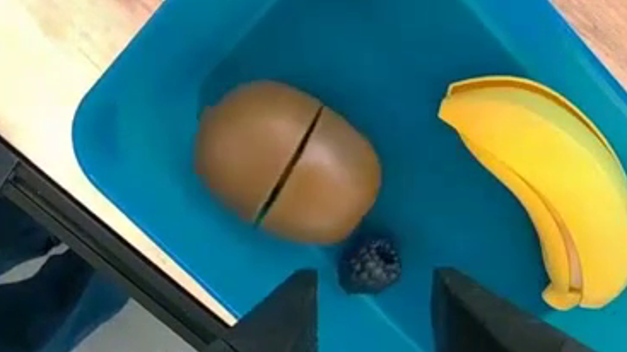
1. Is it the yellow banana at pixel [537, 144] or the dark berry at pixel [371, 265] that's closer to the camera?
The yellow banana
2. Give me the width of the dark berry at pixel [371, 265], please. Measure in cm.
~2.4 cm
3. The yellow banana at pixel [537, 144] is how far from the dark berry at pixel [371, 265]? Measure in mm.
~75 mm
